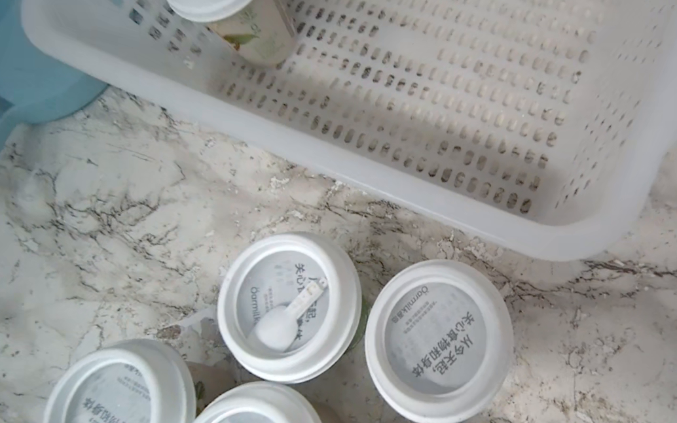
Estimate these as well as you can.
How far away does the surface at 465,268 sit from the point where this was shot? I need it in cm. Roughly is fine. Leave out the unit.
20

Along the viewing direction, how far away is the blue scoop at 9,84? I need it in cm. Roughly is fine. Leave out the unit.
44

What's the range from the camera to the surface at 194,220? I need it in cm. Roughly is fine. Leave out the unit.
35

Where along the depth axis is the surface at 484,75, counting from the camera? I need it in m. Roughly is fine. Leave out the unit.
0.31

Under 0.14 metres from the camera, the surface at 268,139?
nope

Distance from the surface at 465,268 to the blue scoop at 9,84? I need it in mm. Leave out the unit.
417

